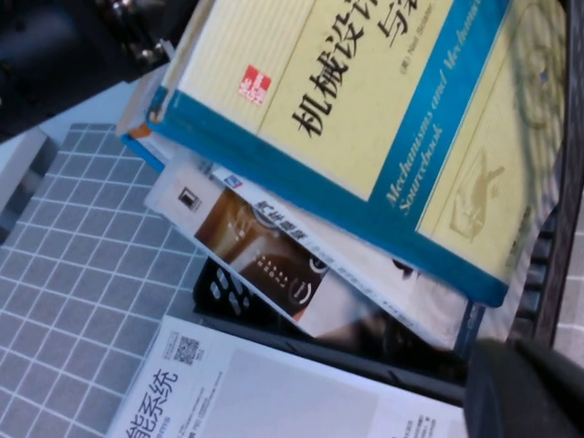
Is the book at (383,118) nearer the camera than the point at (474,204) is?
Yes.
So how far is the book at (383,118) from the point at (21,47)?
162 mm.
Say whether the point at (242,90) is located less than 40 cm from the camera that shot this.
Yes.
